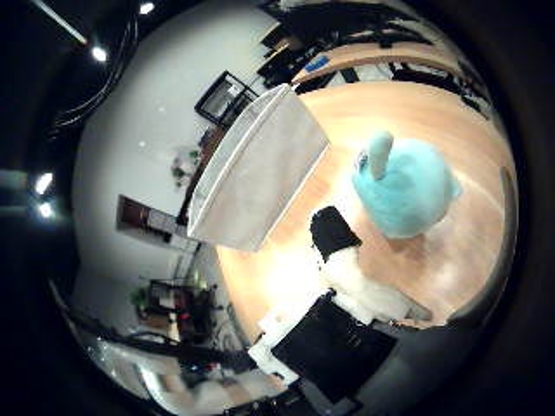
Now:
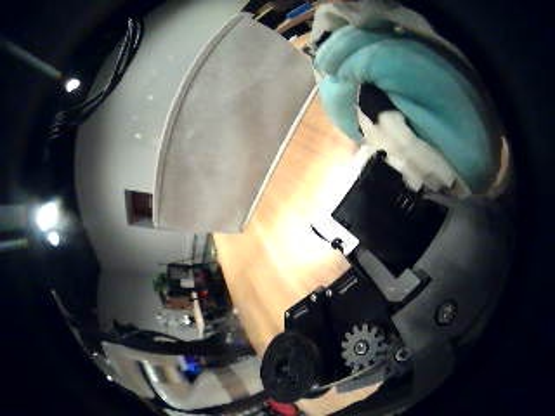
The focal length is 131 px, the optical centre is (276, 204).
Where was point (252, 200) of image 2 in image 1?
[270, 226]
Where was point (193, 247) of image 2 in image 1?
[176, 267]
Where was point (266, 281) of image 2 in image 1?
[279, 289]
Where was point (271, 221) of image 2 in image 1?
[286, 242]
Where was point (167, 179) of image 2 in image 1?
[217, 200]
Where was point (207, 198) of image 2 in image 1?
[241, 220]
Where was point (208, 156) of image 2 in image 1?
[251, 191]
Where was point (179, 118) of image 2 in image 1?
[239, 160]
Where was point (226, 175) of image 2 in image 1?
[258, 205]
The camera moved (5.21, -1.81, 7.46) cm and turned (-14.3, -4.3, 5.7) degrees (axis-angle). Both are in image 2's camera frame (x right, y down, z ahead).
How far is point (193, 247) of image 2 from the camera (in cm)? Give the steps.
Match in image 1: (176, 267)
Lens distortion: too large to triangulate
Estimated depth ≈ 335.3 cm
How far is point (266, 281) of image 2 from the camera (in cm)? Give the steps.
Match in image 1: (279, 289)
Lens distortion: too large to triangulate
Estimated depth ≈ 18.3 cm
